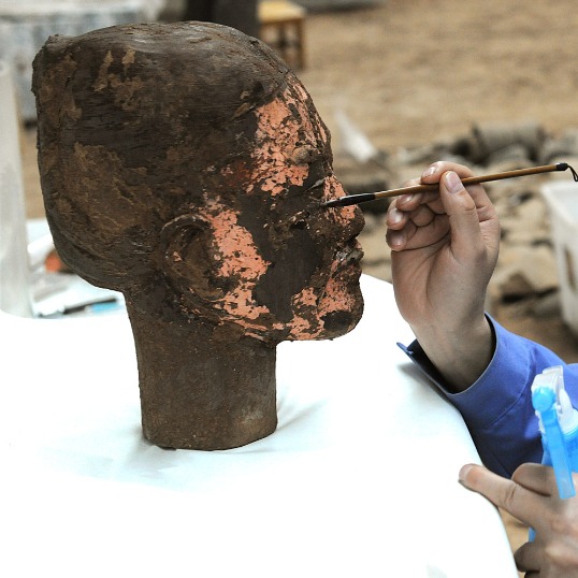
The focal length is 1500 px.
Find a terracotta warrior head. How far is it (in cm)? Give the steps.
Pixel: (198, 213)
Edge pixels: (133, 26), (269, 432)
Size in the image = sqrt((269 - 133)^2 + (432 - 26)^2) = 428 px
True size ≈ 31.1 cm
Distance = focal length * true size / size in the image = 1500 * 31.1 / 428 = 109.0 cm
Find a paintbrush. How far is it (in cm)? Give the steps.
Pixel: (435, 186)
Edge pixels: (321, 203), (571, 167)
Size in the image = sqrt((571 - 321)^2 + (203 - 167)^2) = 253 px
True size ≈ 18.7 cm
Distance = focal length * true size / size in the image = 1500 * 18.7 / 253 = 110.9 cm
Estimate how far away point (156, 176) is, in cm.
107.1
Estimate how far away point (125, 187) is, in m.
1.076
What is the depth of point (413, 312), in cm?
120.9
